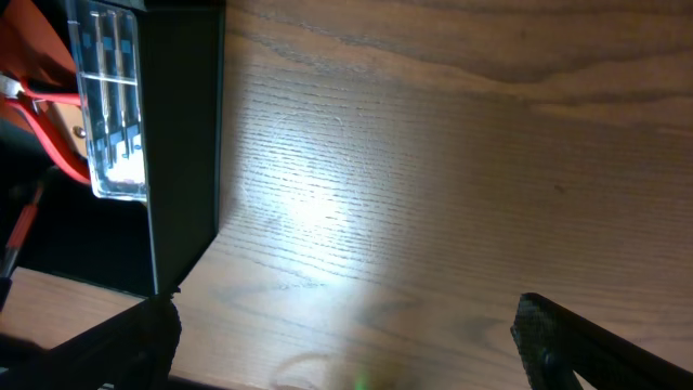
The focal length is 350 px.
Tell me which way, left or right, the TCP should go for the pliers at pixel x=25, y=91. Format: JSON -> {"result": "left"}
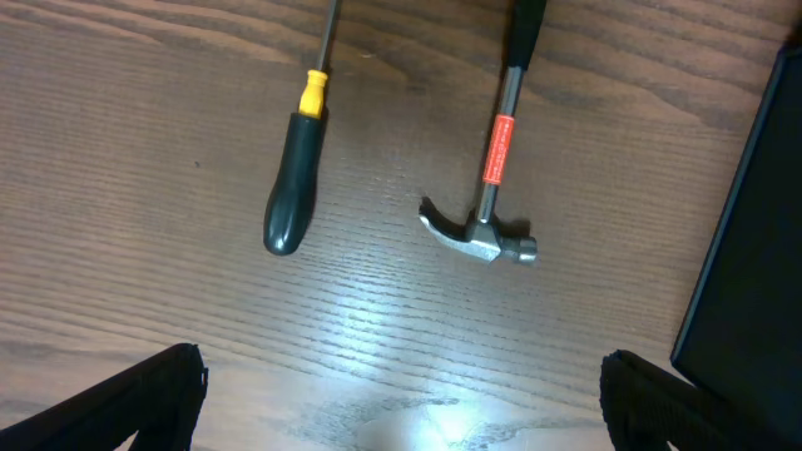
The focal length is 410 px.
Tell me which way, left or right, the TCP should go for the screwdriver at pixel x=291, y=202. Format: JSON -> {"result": "left"}
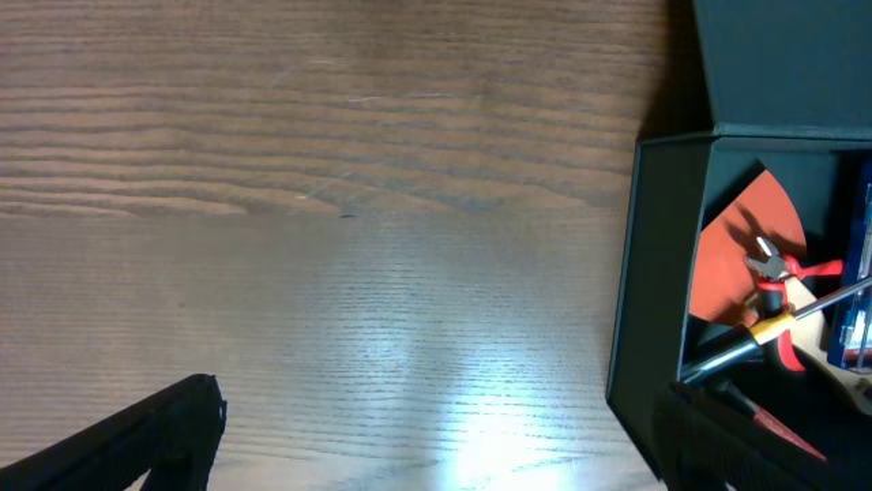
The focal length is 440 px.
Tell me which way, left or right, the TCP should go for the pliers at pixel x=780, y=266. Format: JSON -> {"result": "right"}
